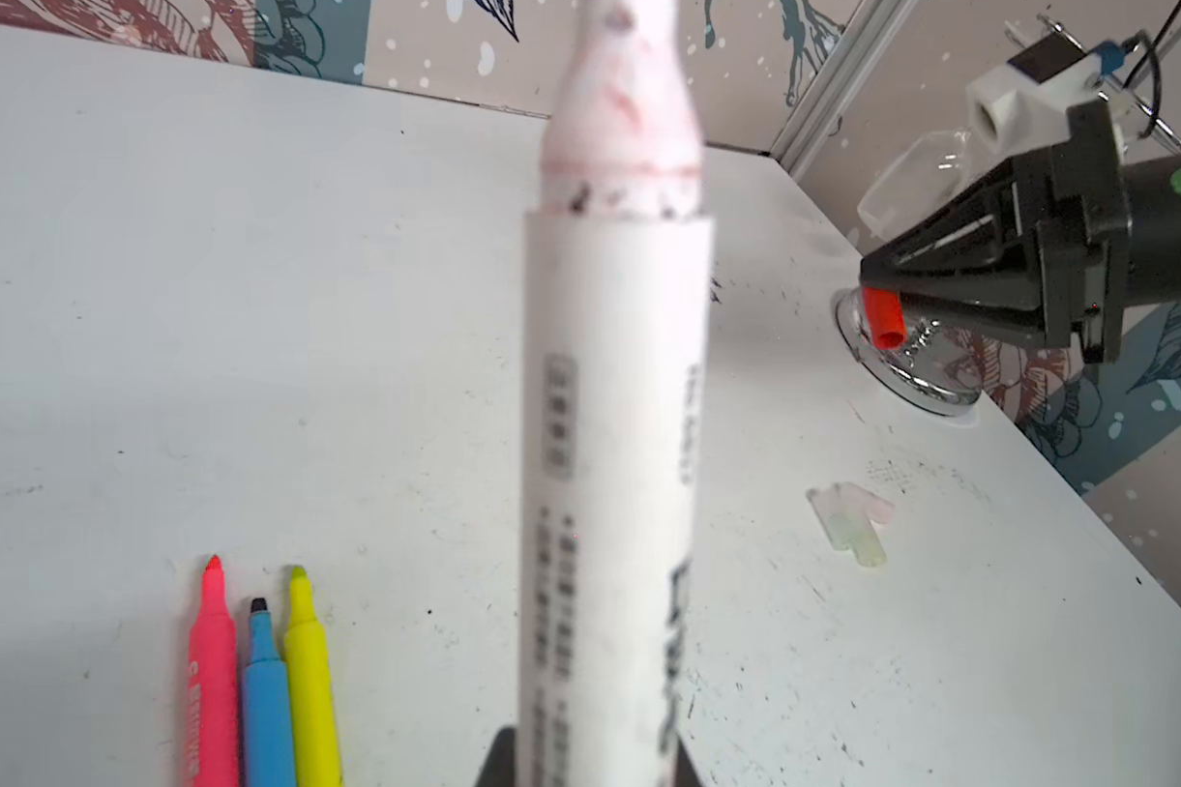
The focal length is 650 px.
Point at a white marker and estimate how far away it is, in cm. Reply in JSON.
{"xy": [613, 470], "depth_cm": 5.0}
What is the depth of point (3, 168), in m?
0.341
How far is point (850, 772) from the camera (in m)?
0.317
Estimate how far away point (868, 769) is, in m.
0.322
